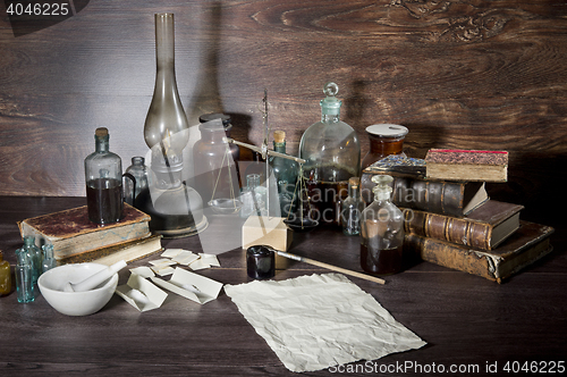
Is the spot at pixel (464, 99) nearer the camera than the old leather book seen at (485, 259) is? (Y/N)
N
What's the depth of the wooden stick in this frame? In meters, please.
About 1.30 meters from the camera.
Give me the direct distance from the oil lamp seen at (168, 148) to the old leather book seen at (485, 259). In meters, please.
My estimate is 0.61 meters.
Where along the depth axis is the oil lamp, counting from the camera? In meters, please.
It's about 1.53 meters away.
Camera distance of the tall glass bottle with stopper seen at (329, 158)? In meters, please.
Around 1.51 meters.
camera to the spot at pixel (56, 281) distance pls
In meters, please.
Roughly 1.18 meters from the viewpoint.
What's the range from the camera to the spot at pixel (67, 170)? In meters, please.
Approximately 1.69 meters.
